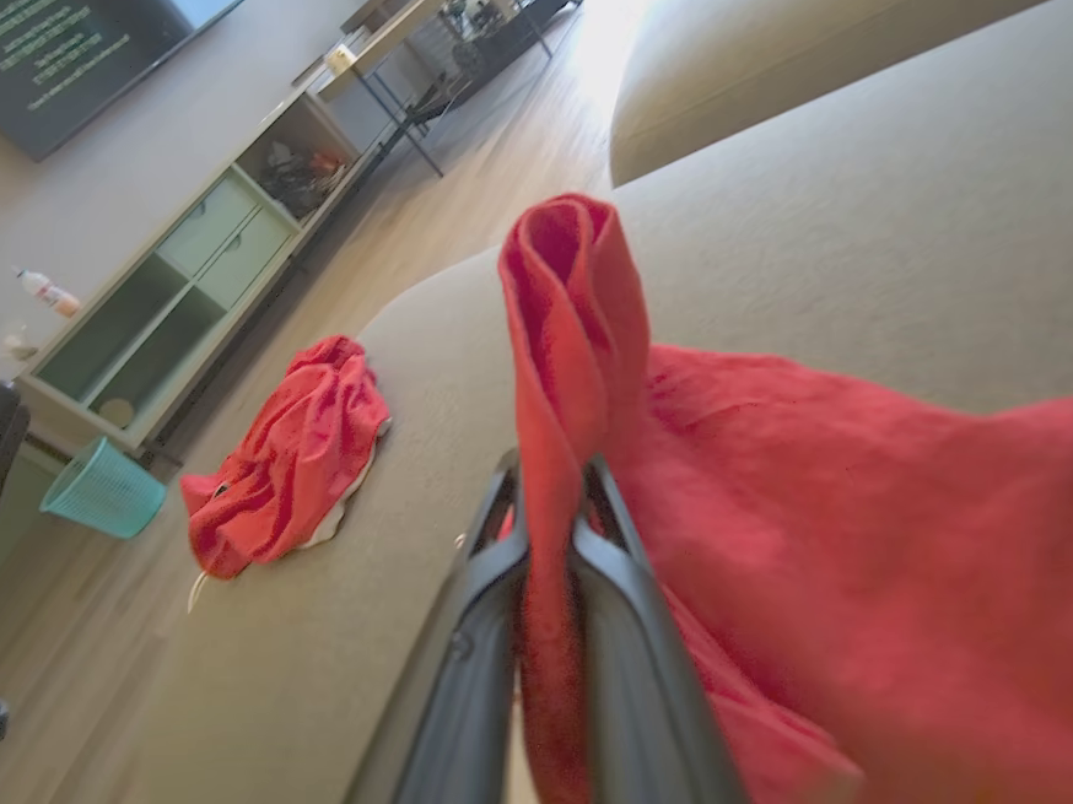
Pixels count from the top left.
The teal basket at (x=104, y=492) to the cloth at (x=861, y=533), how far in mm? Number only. 2002
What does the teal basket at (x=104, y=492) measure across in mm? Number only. 266
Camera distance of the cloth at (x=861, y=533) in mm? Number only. 150
